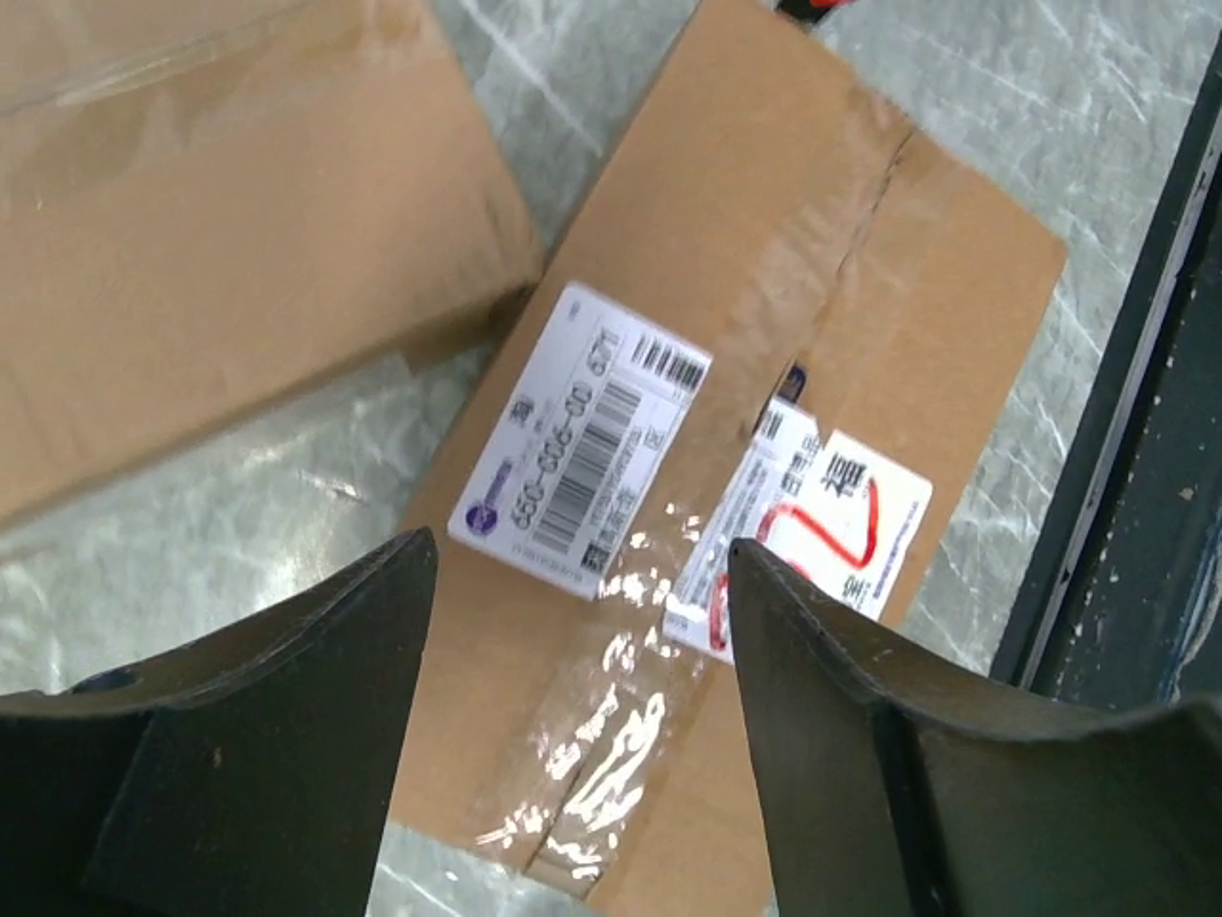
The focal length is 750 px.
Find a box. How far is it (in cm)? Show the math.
Location: (799, 253)
Endpoints: (512, 863), (879, 99)
Apparent size = √((879 - 512)² + (863 - 99)²) = 848 px
Actual size ≈ 24.5 cm
Distance = focal length × actual size / apparent size = 750 × 24.5 / 848 = 21.7 cm
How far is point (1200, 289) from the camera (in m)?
0.376
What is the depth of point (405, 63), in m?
0.181
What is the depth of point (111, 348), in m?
0.168
